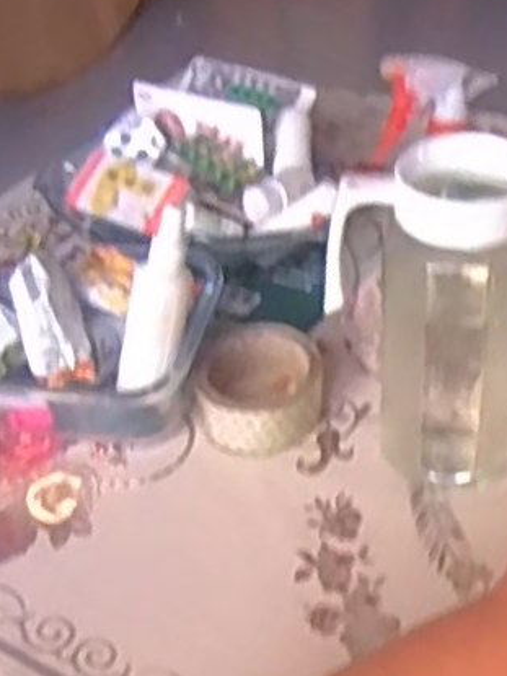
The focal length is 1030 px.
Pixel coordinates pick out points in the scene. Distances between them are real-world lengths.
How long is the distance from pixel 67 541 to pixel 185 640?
112 millimetres

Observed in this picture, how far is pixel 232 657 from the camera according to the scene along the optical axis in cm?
55.9

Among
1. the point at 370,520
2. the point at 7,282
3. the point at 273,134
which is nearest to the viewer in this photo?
the point at 370,520

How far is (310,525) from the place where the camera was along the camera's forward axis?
2.050ft

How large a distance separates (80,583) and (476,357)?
0.883ft

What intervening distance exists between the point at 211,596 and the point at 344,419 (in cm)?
16.9

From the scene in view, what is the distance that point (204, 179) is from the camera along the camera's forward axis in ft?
2.617

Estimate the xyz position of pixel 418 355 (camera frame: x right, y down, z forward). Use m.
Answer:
(0.095, 0.011, 0.589)

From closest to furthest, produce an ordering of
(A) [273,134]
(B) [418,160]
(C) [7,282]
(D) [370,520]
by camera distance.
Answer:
(B) [418,160]
(D) [370,520]
(C) [7,282]
(A) [273,134]

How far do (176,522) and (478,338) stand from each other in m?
0.218

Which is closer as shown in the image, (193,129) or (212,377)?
(212,377)

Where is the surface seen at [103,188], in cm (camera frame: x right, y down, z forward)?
(-11.5, -11.5, 79.7)

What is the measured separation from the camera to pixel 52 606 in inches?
23.38

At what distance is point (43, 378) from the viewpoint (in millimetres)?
678

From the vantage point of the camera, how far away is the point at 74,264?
2.332 ft

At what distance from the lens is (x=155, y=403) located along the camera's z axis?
0.657 metres

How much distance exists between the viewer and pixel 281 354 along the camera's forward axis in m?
0.725

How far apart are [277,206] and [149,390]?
0.645ft

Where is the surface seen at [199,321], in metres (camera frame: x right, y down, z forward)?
(-0.036, -0.011, 0.696)

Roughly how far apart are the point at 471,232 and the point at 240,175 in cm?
29.7

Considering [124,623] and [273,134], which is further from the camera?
[273,134]

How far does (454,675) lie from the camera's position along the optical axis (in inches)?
12.31

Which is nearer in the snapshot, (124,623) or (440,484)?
(124,623)
